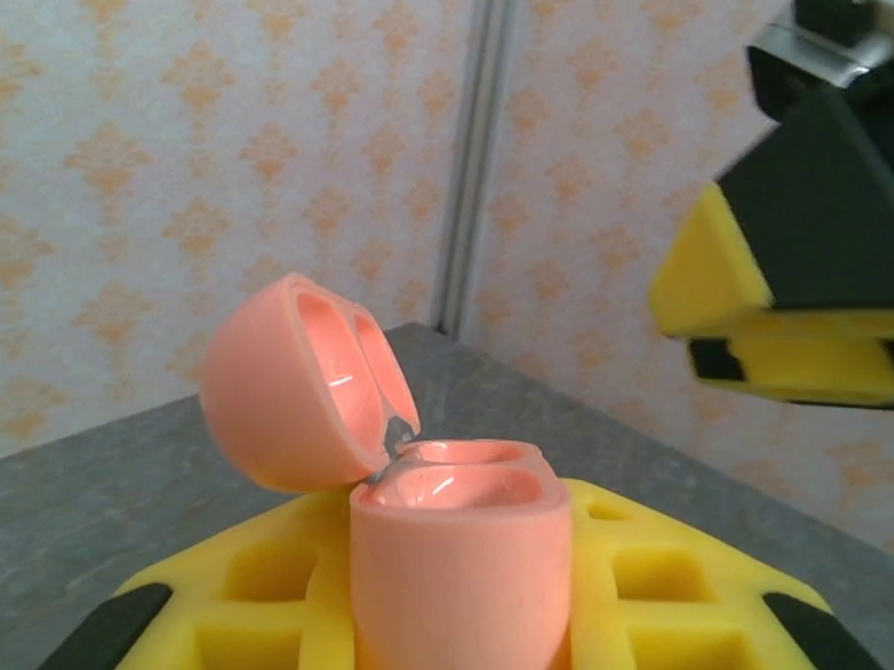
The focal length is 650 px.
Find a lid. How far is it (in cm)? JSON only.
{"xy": [308, 407], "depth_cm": 5.7}
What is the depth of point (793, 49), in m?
0.203
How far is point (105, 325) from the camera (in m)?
0.514
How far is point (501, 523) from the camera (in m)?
0.051
